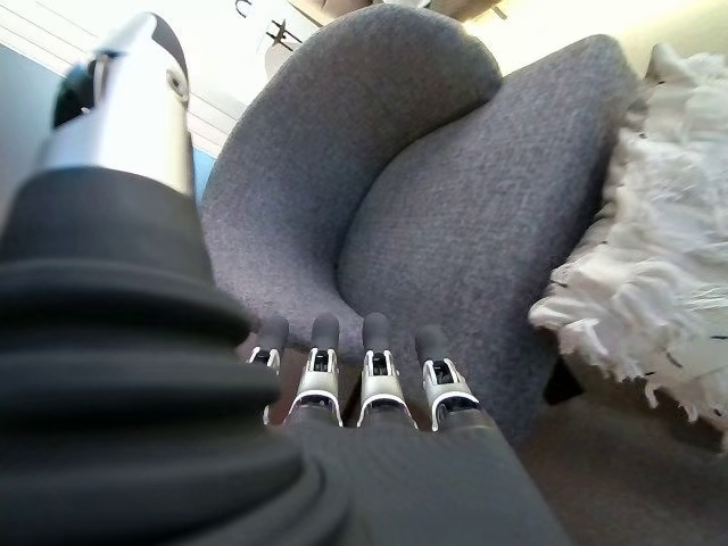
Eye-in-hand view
At which pixel can you see a cushion, and how far away, in millimetres?
[647, 262], 381 mm
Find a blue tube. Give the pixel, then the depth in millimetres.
not in view
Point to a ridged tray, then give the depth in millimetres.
ridged tray not found
Does the armchair at [455, 216] or the spot at [528, 291] sit farther from the camera?
the armchair at [455, 216]
Give an estimate of the distance between the spot at [379, 174] and the spot at [281, 139]. Roughly is fine.
282 mm
